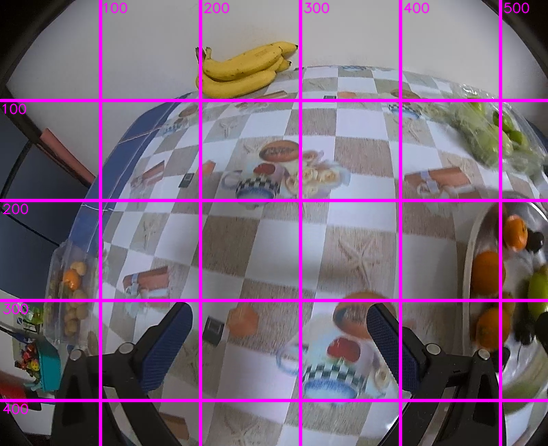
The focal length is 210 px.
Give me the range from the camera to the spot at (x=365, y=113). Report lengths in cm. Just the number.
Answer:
23.1
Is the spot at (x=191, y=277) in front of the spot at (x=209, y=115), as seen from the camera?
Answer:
Yes.
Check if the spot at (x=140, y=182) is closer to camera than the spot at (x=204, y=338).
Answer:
No.
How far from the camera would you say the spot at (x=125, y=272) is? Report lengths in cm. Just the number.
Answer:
23.7
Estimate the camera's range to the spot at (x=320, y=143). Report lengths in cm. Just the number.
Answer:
22.9
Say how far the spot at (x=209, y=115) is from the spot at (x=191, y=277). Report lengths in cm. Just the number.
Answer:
30.1
